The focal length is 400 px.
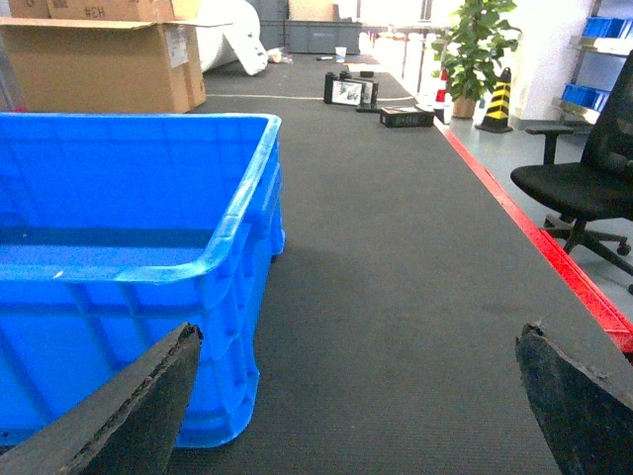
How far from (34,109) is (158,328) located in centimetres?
122.2

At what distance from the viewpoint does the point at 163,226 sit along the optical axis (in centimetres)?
54.8

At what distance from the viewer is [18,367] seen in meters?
0.249

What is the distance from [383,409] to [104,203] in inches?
17.49

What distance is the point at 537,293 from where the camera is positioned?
0.477m

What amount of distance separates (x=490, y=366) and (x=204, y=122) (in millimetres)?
409

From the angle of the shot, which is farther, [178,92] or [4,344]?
[178,92]

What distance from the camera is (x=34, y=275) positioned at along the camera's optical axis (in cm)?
20.4

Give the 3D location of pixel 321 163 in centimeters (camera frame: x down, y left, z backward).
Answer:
(-17.7, 0.5, -85.8)

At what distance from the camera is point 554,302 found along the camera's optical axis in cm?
46.3

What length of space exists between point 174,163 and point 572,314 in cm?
50.5

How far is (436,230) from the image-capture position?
61.2cm

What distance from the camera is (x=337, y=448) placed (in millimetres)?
305

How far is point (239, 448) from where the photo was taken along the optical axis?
0.994 ft

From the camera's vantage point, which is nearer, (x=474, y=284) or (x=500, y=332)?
(x=500, y=332)

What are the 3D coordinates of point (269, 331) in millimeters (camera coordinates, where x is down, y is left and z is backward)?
(88, 57, -410)
